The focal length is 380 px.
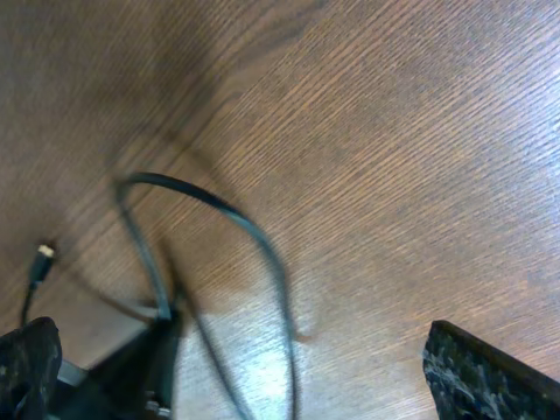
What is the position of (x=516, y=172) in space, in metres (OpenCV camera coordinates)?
(0.110, -0.018, 0.188)

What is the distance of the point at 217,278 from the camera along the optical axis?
0.850 feet

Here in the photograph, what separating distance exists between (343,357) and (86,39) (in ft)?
0.845

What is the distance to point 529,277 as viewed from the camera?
21.2 centimetres

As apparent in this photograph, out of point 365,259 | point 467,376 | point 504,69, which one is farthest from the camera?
point 365,259

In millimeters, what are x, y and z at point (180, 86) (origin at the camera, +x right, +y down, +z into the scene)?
(-54, -67, 201)

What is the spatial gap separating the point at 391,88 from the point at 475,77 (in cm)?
3.5

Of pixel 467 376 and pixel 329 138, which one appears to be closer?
pixel 467 376

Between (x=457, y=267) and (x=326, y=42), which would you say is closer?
(x=326, y=42)

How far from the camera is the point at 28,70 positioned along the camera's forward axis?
0.706ft

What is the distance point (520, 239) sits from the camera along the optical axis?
203 millimetres

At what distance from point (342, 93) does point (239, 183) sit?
0.076 meters

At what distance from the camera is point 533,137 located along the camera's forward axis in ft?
0.590

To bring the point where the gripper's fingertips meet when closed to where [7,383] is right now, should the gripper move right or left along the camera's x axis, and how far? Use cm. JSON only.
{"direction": "left", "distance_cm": 4.6}

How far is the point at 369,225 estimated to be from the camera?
0.711ft

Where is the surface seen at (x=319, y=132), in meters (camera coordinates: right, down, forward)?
(0.020, -0.040, 0.198)

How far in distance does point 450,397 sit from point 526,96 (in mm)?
142

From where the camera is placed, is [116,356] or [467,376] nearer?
[467,376]

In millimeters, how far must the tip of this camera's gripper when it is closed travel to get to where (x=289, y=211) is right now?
134

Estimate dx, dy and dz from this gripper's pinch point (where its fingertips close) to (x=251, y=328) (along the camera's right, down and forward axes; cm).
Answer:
(-1.2, 5.1, 18.0)

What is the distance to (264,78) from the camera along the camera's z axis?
7.51 inches

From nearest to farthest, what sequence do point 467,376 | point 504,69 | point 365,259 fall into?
point 467,376, point 504,69, point 365,259

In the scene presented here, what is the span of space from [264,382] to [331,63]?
0.240 meters

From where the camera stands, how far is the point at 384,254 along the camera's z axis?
0.734 ft

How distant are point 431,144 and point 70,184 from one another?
8.89 inches

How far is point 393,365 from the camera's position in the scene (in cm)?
26.1

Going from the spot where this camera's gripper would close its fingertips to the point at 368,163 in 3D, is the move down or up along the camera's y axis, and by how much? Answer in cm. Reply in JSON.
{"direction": "up", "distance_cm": 5.8}
